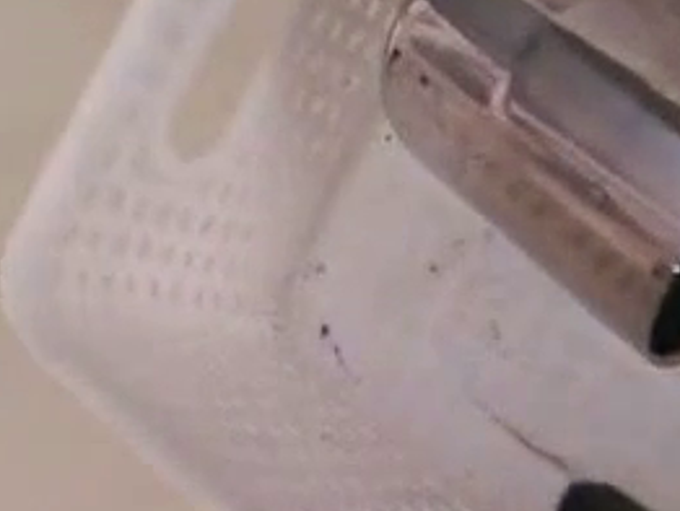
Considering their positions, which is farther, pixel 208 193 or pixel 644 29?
pixel 208 193

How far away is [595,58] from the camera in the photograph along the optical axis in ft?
0.808

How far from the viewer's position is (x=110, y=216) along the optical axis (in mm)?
285

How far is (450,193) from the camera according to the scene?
0.324 m

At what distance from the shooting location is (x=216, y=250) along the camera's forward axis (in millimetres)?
323

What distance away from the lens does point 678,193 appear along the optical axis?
0.236 metres

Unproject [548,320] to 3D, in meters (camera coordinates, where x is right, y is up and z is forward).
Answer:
(0.048, -0.015, 0.307)

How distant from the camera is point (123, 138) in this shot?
0.913 ft

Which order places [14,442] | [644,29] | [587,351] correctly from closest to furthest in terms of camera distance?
[644,29] < [587,351] < [14,442]

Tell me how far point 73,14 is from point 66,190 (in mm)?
142

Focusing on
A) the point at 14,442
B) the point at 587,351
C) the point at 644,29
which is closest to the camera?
the point at 644,29

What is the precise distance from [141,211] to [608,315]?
105 mm

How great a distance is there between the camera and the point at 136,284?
0.301 metres

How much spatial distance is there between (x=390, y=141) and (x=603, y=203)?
0.320 feet

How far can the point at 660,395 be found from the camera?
0.959 ft

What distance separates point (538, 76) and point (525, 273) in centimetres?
7.2

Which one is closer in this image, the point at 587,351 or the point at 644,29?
the point at 644,29

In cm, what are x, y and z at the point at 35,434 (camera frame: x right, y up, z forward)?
(-9.1, -5.4, 37.8)

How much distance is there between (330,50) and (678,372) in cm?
11.3

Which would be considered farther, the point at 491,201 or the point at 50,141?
the point at 50,141

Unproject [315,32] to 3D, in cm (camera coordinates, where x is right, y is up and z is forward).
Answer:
(-0.6, 5.5, 31.7)

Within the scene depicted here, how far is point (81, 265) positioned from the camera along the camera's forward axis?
0.283 metres
